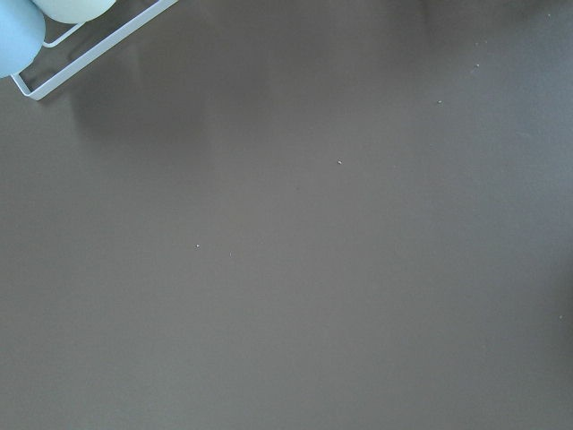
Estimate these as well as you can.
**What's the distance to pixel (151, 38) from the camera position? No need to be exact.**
15 in

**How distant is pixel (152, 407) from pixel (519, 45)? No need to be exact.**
18 in

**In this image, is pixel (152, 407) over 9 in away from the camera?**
yes

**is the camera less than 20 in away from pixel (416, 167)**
yes

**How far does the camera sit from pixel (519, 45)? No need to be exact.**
14 in

